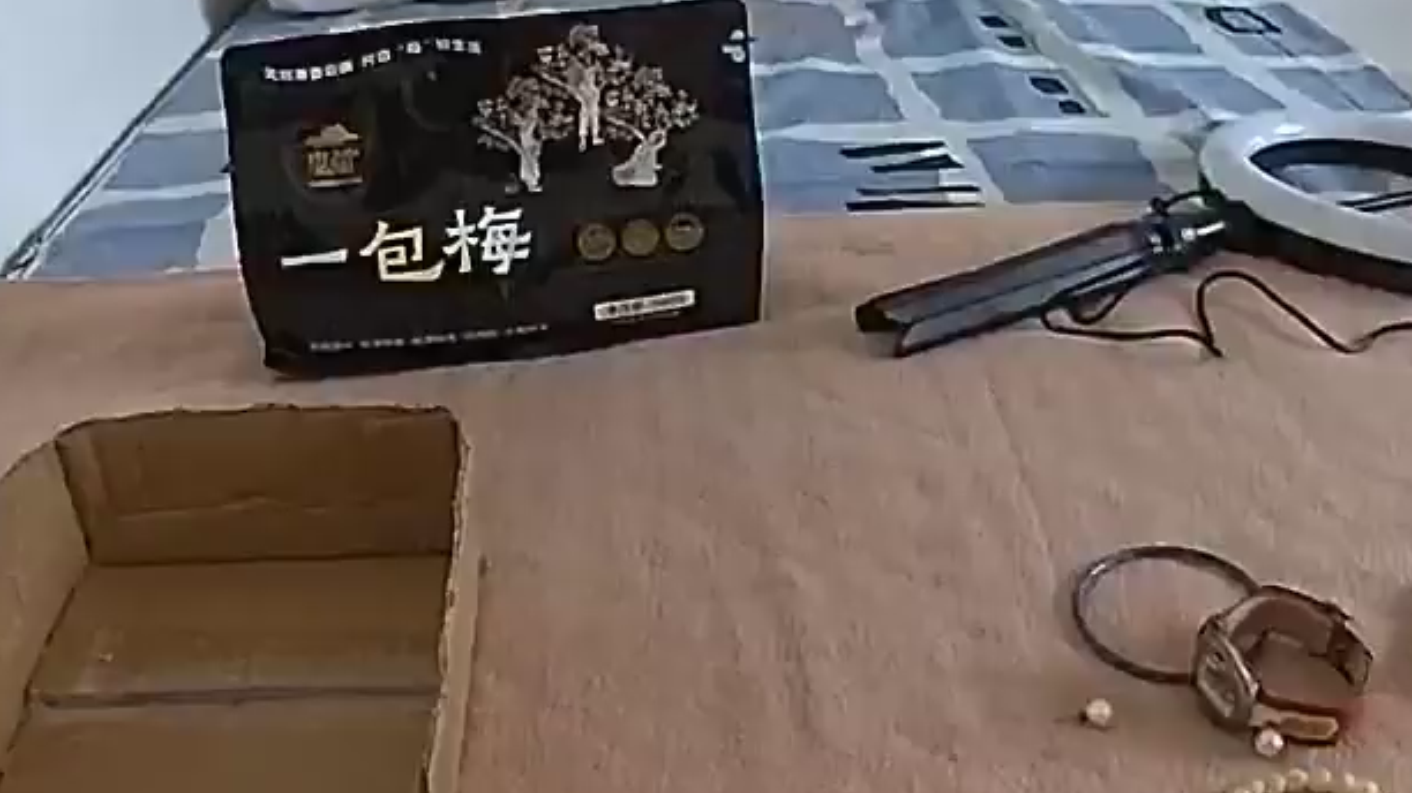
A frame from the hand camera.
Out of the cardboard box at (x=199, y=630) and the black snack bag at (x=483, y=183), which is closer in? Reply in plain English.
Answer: For the cardboard box at (x=199, y=630) versus the black snack bag at (x=483, y=183), closer to the camera is the cardboard box.
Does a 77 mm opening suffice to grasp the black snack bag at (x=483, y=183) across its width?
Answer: No.
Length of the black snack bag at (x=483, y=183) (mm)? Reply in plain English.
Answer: A ruler laid along the black snack bag at (x=483, y=183) would read about 235 mm.
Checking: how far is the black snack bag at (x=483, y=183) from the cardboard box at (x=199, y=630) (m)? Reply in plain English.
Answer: The Euclidean distance from the black snack bag at (x=483, y=183) to the cardboard box at (x=199, y=630) measures 0.243 m.
